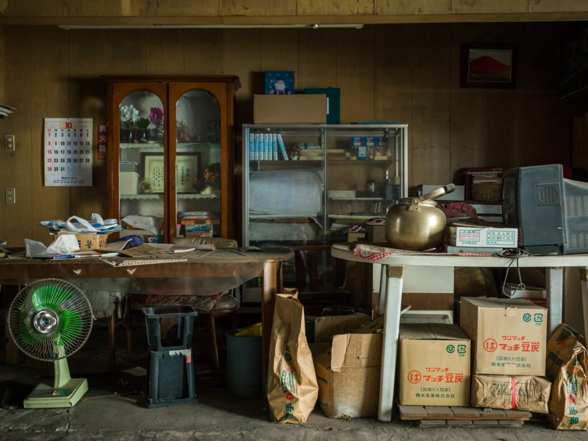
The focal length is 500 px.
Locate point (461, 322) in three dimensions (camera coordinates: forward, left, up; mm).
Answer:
(2320, -785, -477)

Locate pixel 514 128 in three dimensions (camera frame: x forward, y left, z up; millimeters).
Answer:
(4444, -1982, 826)

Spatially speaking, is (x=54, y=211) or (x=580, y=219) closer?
(x=580, y=219)

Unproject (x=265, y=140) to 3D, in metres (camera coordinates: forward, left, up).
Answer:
(4.15, 0.24, 0.66)

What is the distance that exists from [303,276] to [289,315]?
192 centimetres

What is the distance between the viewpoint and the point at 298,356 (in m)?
2.15

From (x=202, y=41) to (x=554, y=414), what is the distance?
383 centimetres

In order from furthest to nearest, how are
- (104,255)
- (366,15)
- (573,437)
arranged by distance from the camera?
(366,15) → (104,255) → (573,437)

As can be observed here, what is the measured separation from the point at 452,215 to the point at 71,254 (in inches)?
88.9

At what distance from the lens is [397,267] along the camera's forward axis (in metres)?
2.07

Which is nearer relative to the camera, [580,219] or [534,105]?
[580,219]

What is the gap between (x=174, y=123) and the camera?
4088 mm

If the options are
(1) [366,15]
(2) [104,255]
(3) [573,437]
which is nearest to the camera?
(3) [573,437]

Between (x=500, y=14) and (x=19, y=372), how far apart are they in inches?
136

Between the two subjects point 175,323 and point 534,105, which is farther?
point 534,105

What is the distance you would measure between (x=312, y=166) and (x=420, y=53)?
1.42m

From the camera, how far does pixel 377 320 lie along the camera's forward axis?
7.53ft

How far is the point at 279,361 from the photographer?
2197 millimetres

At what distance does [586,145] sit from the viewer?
4164 millimetres

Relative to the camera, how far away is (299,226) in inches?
165

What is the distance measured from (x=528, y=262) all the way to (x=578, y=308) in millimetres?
697

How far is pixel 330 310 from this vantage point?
2883 millimetres

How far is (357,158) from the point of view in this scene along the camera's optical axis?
4.24 meters
